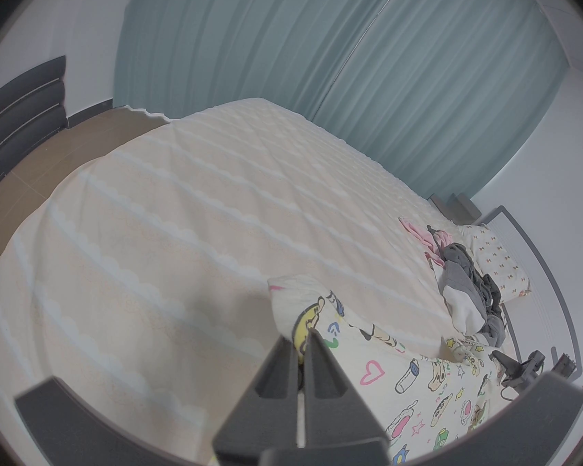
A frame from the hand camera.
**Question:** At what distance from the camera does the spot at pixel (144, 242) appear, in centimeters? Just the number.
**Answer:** 16.9

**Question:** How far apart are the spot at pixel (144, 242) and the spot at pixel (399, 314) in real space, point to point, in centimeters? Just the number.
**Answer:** 38.8

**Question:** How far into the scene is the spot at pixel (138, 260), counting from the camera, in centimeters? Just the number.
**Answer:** 15.4

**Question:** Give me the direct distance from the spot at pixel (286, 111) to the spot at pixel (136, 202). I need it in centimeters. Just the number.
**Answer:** 89.5

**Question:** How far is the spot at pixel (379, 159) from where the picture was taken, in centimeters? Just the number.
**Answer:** 119.8

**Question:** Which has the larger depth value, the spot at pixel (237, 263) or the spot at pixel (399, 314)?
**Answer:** spot at pixel (399, 314)

